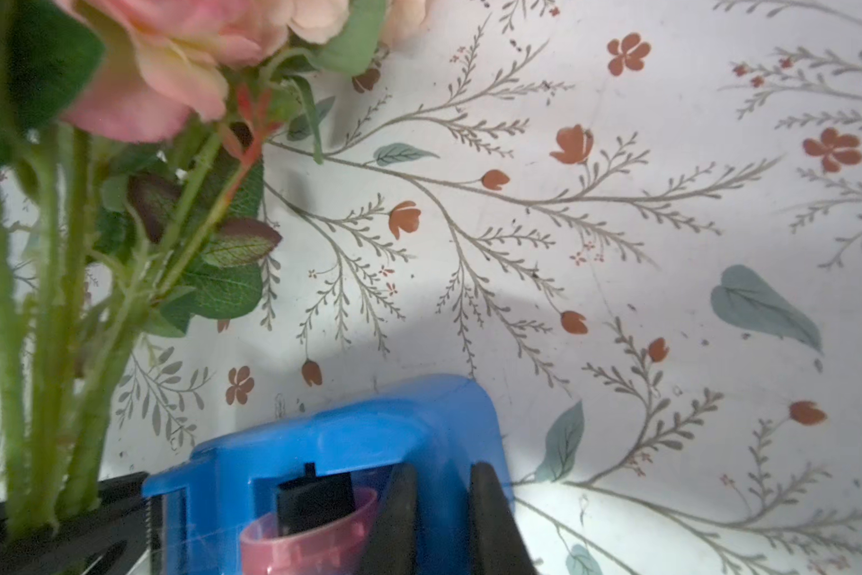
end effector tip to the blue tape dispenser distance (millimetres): 41
